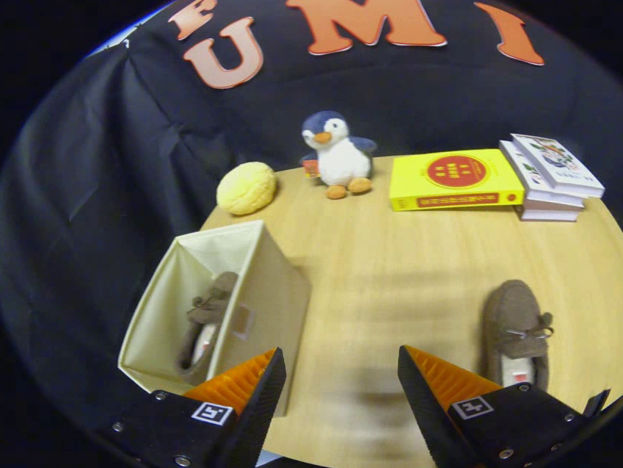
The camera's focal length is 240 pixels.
Q1. Please report the distance between the lens and point 359,378.
A1. It's 258 mm away.

Q2. Please report the distance between the lens and point 246,262.
A2. It's 253 mm away.

Q3. Please report the distance between the lens and point 448,374.
A3. It's 82 mm away.

Q4. Please report the distance between the lens and point 336,202.
A4. It's 551 mm away.

Q5. Please report the distance between the lens and point 475,281.
A5. It's 300 mm away.

Q6. Please report the distance between the lens and point 500,165.
A6. It's 367 mm away.

Q7. distance camera point 497,289
A7. It's 236 mm away.

Q8. Now find how far point 336,202 is from point 448,374.
A8. Roughly 495 mm in a straight line.

